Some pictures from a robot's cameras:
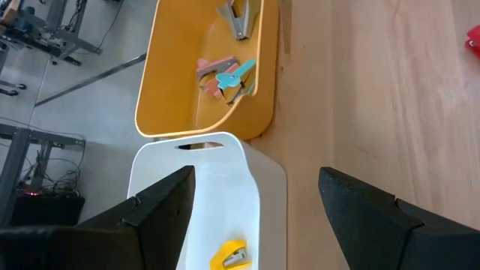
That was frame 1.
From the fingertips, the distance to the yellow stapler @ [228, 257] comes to 152 mm.
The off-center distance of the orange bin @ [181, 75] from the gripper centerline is 89 mm left.
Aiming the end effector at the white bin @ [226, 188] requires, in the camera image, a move down.
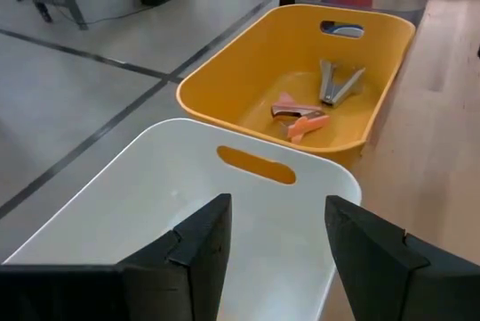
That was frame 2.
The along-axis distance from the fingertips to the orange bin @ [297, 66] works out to 281 mm.
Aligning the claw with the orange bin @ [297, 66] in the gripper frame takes 42 mm right and 46 mm up.
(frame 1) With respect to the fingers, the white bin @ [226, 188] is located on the left.
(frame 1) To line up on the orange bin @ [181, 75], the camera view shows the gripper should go up.
